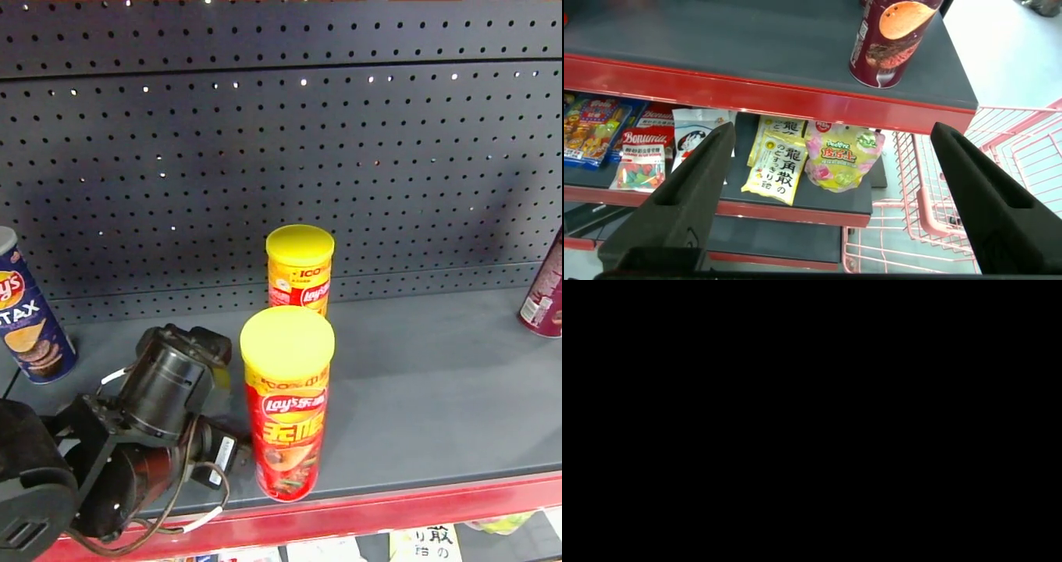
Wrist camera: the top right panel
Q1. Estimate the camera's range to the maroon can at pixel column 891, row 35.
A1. 9.7 in

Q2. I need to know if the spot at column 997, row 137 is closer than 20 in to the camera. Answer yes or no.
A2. no

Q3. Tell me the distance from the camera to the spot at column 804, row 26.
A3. 14.2 in

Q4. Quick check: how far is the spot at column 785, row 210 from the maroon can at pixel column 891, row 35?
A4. 19.9 in

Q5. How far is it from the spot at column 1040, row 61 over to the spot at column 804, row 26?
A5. 103.6 in

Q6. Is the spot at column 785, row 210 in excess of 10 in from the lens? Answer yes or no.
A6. yes

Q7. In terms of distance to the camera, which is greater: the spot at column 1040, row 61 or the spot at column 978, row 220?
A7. the spot at column 1040, row 61

